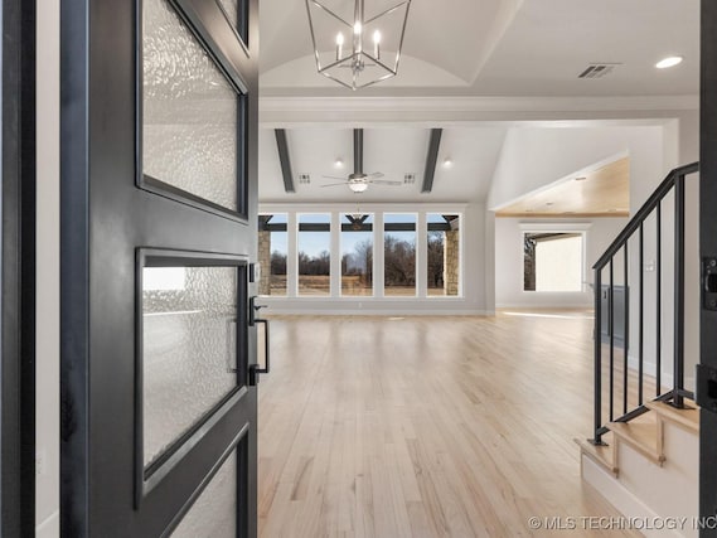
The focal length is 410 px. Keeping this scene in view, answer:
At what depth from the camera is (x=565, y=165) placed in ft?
20.6

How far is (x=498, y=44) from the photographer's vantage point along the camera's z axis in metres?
3.23

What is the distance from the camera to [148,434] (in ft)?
2.33

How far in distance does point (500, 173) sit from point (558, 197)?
1365mm

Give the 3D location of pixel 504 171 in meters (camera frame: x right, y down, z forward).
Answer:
(3.10, -2.06, 8.72)

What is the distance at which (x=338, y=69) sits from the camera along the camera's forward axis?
166 inches

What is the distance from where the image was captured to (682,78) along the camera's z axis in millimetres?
3775

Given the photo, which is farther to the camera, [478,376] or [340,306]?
[340,306]

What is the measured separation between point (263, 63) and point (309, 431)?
3.30m

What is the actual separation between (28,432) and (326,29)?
4163 mm

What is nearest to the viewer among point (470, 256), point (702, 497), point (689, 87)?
point (702, 497)

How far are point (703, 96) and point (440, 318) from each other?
911 centimetres

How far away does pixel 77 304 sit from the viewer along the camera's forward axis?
525mm

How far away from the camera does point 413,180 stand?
9.48 metres

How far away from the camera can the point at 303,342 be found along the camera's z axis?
21.3ft

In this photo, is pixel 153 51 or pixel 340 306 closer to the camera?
pixel 153 51

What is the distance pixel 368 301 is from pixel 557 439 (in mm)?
7510

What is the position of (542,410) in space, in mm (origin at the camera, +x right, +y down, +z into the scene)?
(1515, 1163, 3386)

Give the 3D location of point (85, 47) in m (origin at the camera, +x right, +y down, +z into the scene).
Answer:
(-0.35, -0.29, 0.52)

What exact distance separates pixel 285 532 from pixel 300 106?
3.85m

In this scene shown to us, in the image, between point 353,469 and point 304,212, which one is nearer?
point 353,469

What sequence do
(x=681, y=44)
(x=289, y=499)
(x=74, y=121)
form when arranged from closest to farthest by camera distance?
1. (x=74, y=121)
2. (x=289, y=499)
3. (x=681, y=44)

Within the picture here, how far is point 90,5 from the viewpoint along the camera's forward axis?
53 centimetres
